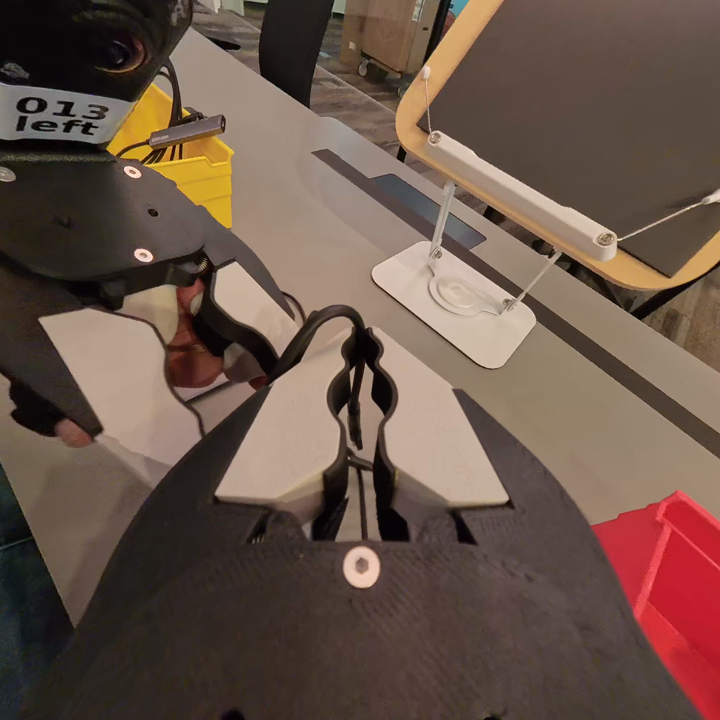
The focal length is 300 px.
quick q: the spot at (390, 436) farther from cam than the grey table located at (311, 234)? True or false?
false
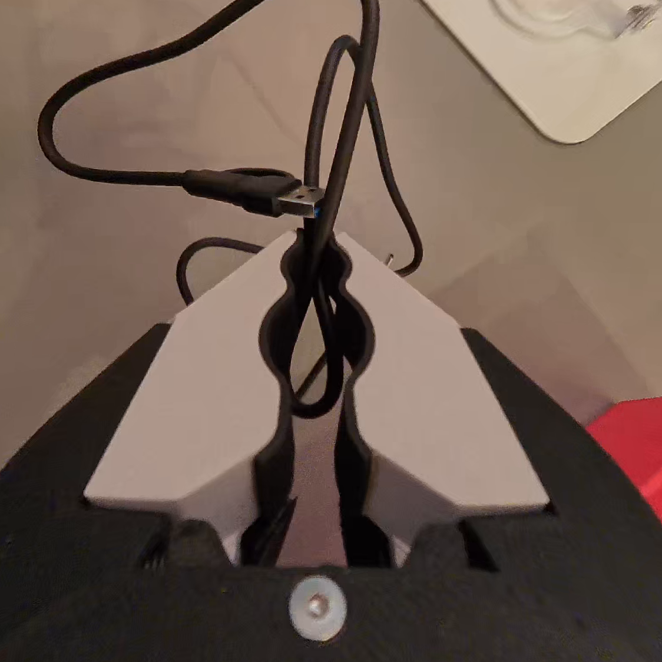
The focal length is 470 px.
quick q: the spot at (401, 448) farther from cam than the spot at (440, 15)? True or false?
false
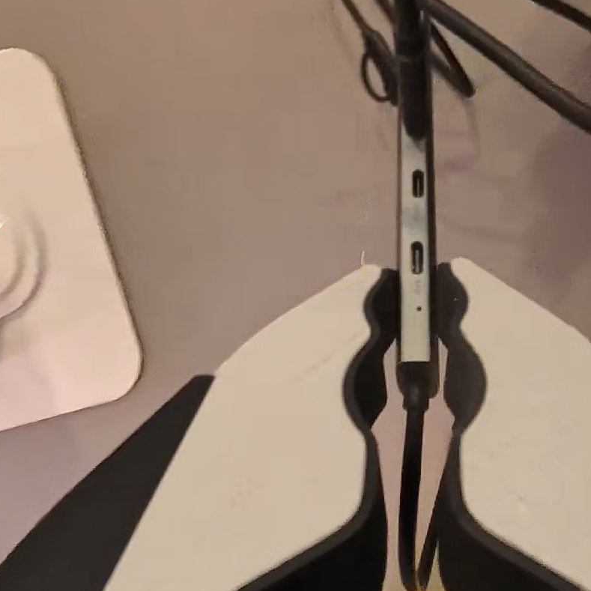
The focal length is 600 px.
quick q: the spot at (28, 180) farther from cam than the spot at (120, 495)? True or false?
true
